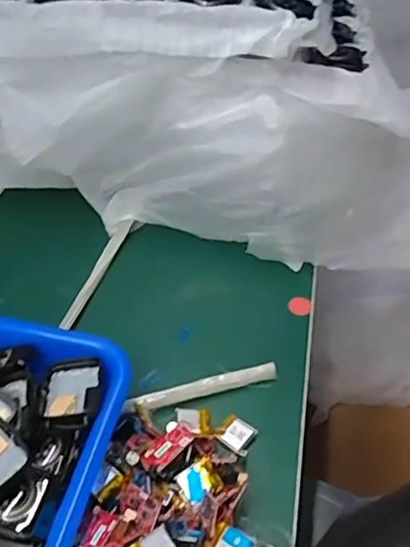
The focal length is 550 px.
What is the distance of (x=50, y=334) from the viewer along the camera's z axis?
1.159 feet

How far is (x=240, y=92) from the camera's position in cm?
39.7

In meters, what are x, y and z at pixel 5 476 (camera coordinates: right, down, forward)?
(-0.101, 0.102, 0.282)

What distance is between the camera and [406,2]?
1.02 meters

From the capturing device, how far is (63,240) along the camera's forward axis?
0.46m

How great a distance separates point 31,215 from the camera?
1.524ft

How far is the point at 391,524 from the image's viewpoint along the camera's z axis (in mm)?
399

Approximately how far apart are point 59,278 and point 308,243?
20.0 cm

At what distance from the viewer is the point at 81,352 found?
1.137ft

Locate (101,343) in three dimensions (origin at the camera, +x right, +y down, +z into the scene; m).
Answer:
(-0.065, 0.043, 0.346)

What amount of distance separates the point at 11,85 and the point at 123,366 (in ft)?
0.72

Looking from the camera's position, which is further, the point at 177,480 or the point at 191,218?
the point at 191,218

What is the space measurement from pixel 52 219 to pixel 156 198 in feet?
0.33

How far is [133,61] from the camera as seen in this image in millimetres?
373

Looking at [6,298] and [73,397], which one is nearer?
[73,397]

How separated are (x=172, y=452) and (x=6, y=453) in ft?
0.29

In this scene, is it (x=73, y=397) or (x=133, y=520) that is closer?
(x=133, y=520)

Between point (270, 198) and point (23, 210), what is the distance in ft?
0.69

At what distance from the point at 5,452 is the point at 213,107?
26.9 centimetres

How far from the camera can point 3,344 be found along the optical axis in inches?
13.96

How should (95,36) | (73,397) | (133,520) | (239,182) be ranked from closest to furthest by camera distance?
(133,520) → (73,397) → (95,36) → (239,182)

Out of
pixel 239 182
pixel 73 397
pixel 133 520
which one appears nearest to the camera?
pixel 133 520

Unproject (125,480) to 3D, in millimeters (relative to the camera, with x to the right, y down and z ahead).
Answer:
(-44, 113, 309)
